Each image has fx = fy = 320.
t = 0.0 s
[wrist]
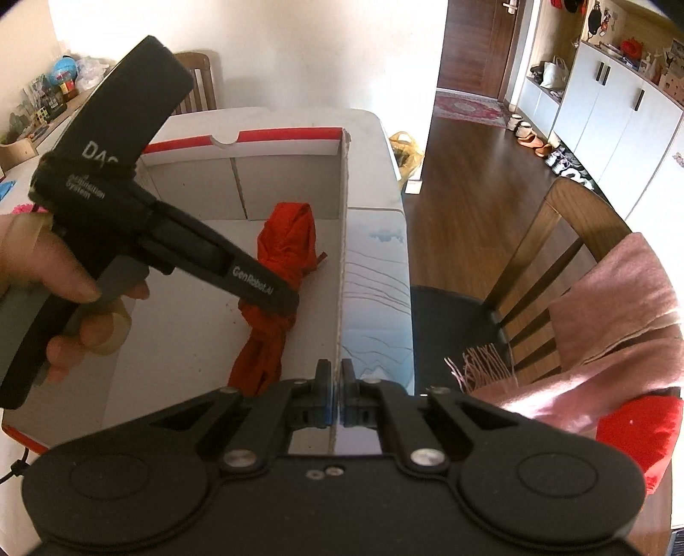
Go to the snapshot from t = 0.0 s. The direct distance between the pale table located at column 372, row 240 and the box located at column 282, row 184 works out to 104 millimetres.
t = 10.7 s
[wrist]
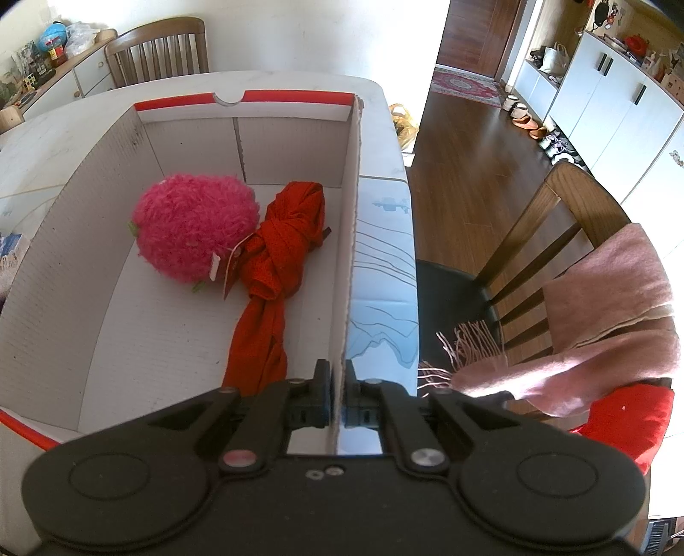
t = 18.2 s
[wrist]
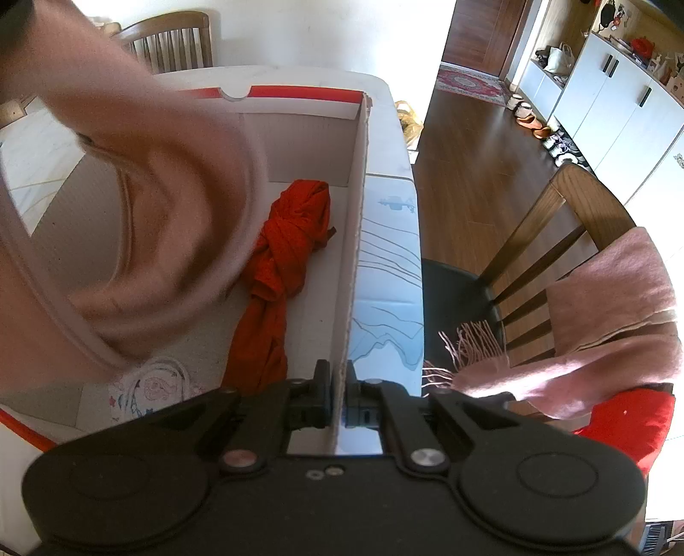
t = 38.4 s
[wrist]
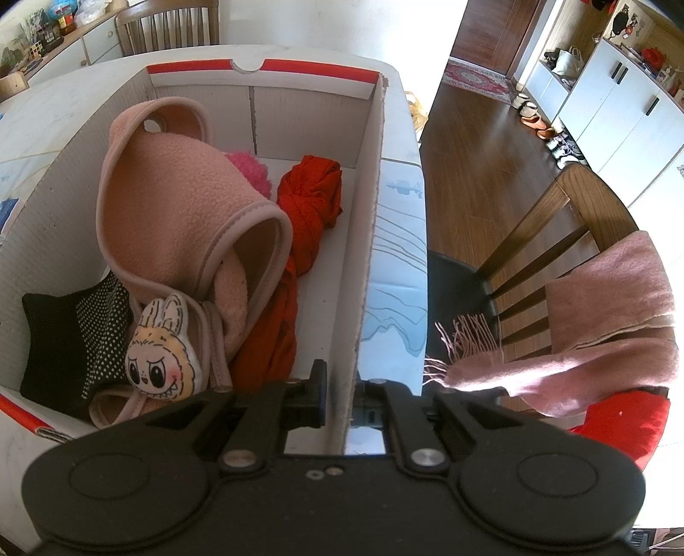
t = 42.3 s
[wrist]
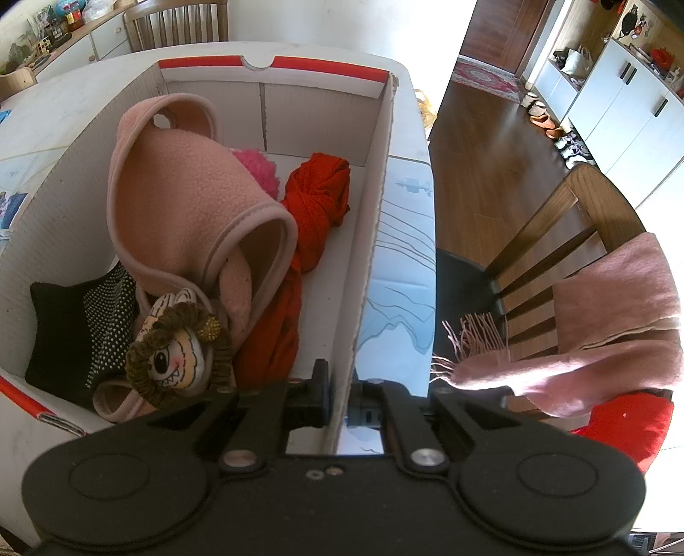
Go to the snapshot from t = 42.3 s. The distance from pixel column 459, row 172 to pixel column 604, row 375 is 1302 millimetres.
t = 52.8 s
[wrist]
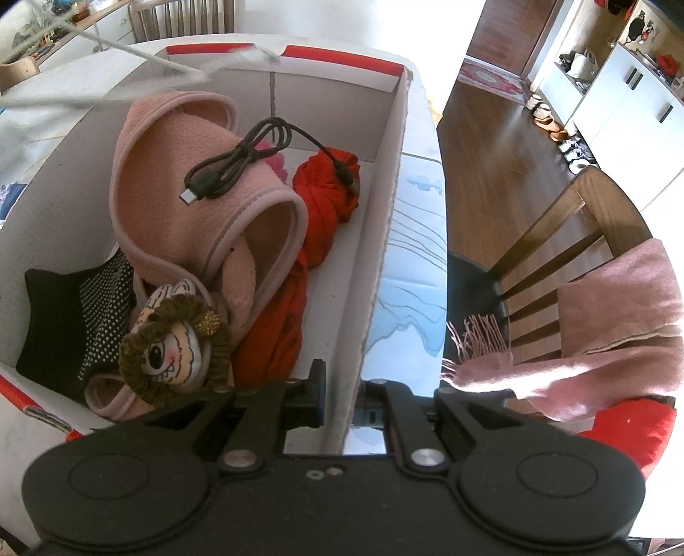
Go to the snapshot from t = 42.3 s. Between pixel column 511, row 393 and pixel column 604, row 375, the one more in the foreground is pixel column 604, row 375.
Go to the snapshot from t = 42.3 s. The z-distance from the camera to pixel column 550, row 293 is 475 millimetres.
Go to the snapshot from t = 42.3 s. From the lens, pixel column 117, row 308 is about 172 millimetres away.
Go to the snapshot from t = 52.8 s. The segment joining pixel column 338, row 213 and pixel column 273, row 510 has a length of 202 millimetres.
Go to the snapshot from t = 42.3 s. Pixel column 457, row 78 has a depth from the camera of 1803 millimetres.
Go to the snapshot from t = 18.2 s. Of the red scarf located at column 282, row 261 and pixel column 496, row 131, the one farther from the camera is pixel column 496, row 131.
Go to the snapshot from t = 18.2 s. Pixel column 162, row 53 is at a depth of 811 millimetres.
